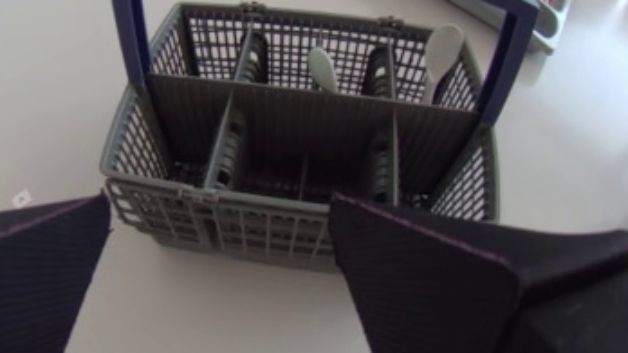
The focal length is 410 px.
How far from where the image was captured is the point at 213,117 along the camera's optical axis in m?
0.260

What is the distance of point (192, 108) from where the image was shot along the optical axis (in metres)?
0.255

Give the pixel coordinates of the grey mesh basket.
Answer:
(287,130)

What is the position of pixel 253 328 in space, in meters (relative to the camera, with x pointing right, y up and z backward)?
(-0.038, -0.111, -0.279)

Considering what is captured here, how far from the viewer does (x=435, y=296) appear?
6.8cm

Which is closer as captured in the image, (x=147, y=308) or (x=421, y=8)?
(x=147, y=308)

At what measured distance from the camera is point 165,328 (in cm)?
27.0

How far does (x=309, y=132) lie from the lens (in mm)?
266

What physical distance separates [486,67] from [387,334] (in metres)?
0.414

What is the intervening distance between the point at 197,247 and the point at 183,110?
0.101 meters

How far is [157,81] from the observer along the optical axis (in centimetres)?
23.5

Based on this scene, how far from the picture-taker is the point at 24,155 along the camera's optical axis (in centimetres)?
32.0

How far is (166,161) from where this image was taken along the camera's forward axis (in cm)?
29.1

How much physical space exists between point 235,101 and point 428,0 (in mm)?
353

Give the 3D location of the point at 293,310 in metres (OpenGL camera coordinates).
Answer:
(-0.011, -0.098, -0.289)

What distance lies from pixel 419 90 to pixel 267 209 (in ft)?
0.570

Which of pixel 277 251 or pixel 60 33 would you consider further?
pixel 60 33
